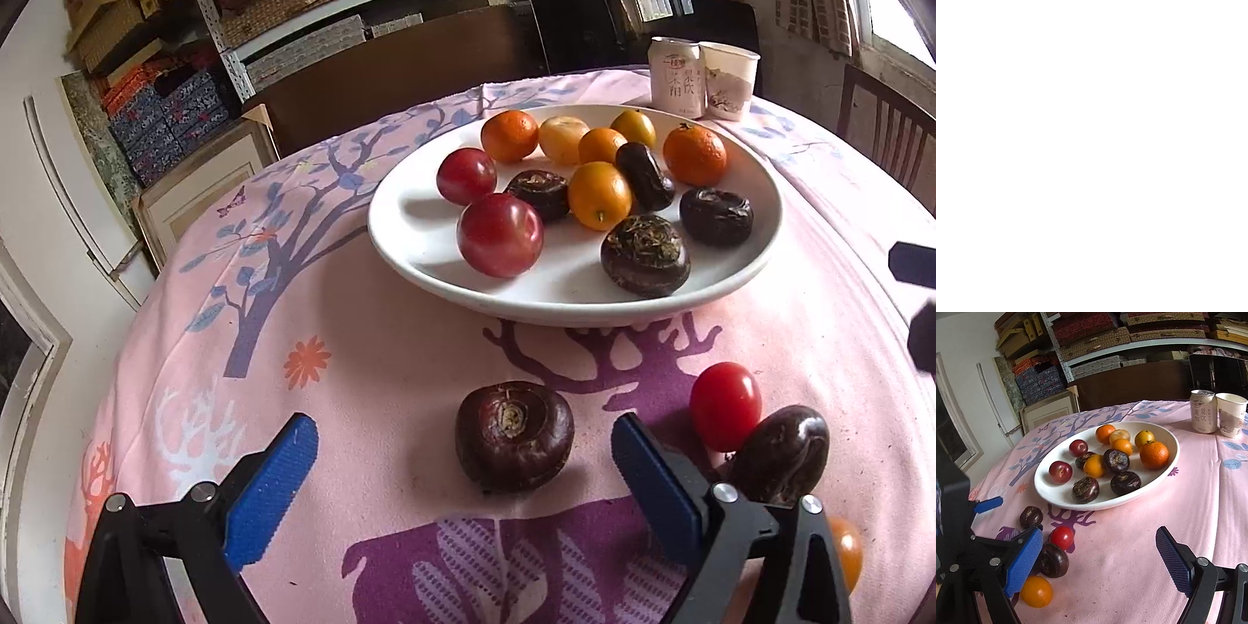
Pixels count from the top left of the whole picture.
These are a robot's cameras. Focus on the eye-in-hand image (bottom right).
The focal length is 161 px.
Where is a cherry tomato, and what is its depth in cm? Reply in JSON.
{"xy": [1061, 537], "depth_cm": 17.8}
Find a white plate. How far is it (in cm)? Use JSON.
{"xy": [1173, 458], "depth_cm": 21.1}
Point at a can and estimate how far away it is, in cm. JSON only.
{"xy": [1203, 414], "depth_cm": 26.2}
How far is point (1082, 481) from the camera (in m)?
0.227
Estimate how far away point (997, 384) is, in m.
1.067
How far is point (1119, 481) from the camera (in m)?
0.206
